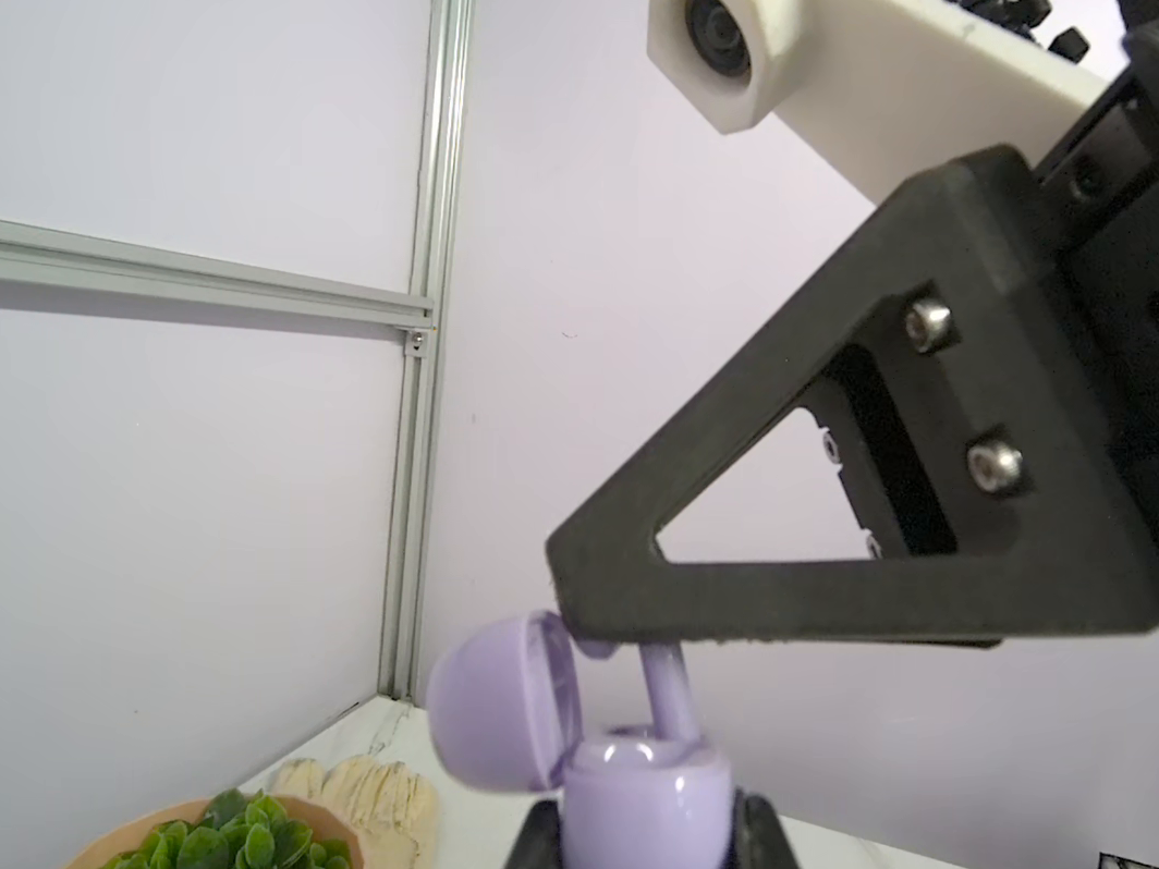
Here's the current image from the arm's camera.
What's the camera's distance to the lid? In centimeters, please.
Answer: 8.8 centimeters
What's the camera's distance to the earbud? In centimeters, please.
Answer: 9.6 centimeters
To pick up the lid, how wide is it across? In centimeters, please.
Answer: 1.9 centimeters
